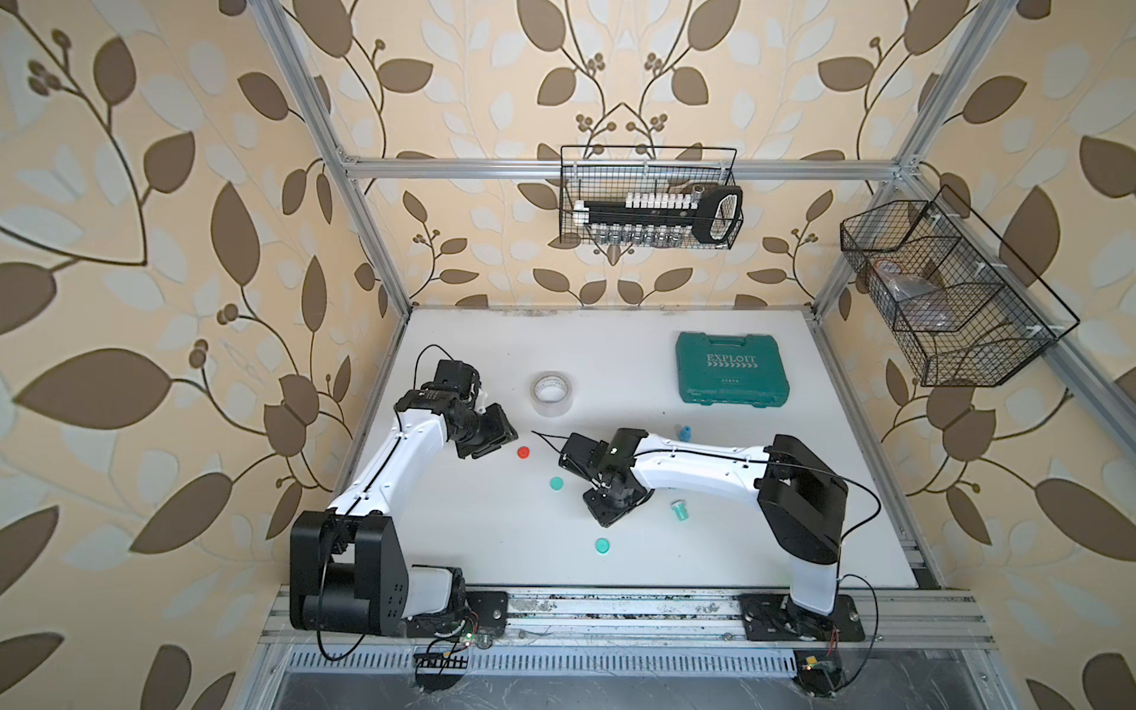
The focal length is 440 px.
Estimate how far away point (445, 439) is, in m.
0.606
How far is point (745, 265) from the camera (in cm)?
114.5
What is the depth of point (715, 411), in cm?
102.0
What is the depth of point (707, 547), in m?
0.831
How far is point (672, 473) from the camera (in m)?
0.561
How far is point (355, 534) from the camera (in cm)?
45.0
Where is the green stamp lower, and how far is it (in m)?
(679, 507), 0.868 m
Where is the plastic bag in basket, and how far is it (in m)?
(923, 305), 0.713 m
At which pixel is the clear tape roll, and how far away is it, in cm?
(551, 393), 104.3 cm
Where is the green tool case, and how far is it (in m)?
(710, 369), 1.043 m
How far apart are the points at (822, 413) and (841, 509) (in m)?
0.578
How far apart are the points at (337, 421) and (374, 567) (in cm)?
65.3
